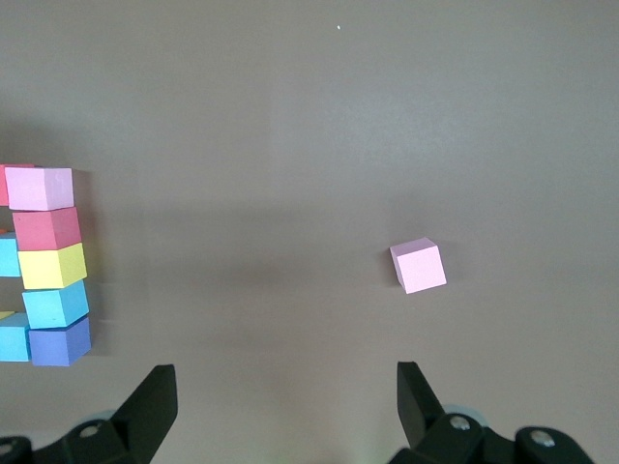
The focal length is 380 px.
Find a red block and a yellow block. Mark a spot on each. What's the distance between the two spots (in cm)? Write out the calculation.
Red block: at (42, 231), depth ~ 55.3 cm
Yellow block: at (54, 268), depth ~ 56.3 cm
Gap in the image plane ~ 5.7 cm
Depth gap = 56.3 - 55.3 = 1.0 cm
Distance = sqrt(gap in the image plane**2 + depth gap**2) = sqrt(5.7**2 + 1.0**2) = 5.8 cm
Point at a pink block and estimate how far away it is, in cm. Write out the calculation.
Position in the image: (418, 263)
Opposite edges: (412, 242), (425, 288)
Apparent size = sqrt((425 - 412)**2 + (288 - 242)**2) = 48 px
Real size ~ 7.2 cm
Distance = focal length * real size / apparent size = 380 * 7.2 / 48 = 57.0 cm
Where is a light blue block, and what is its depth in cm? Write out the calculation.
Position in the image: (50, 308)
Opposite edges: (53, 290), (60, 326)
Apparent size = sqrt((60 - 53)**2 + (326 - 290)**2) = 37 px
Real size ~ 5.9 cm
Distance = focal length * real size / apparent size = 380 * 5.9 / 37 = 60.6 cm
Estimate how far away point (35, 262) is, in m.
0.561
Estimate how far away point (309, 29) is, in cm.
54.7
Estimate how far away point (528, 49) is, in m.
0.540
